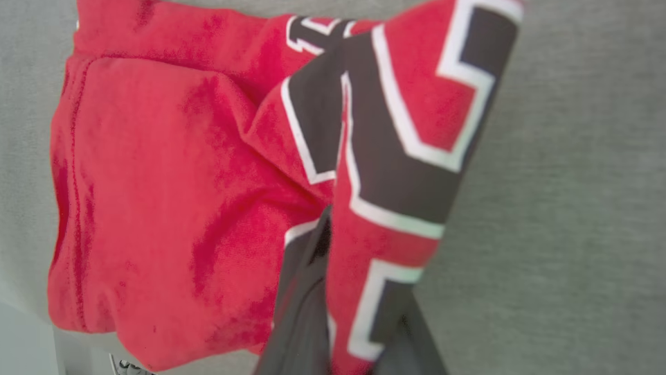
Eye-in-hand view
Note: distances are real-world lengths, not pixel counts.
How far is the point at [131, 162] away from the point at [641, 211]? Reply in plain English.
In the real scene, the point at [131, 162] and the point at [641, 211] are separated by 18.3 cm, point to point.
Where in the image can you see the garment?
[167, 190]
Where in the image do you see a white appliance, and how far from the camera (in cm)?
No white appliance in view, so I can't say.
